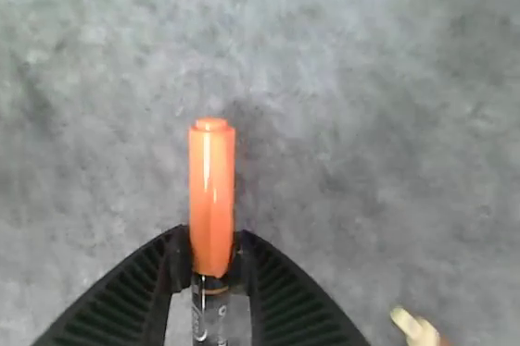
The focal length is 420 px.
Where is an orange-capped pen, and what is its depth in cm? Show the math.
Position in the image: (210, 188)
Edge pixels: (211, 117), (211, 276)
Span in the image = 276 - 117 = 159 px
Actual span ≈ 4.3 cm
Depth = focal length * actual span / span in the image = 420 * 4.3 / 159 = 11.4 cm
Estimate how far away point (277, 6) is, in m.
0.116
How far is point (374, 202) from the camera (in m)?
0.133
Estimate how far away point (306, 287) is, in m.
0.101
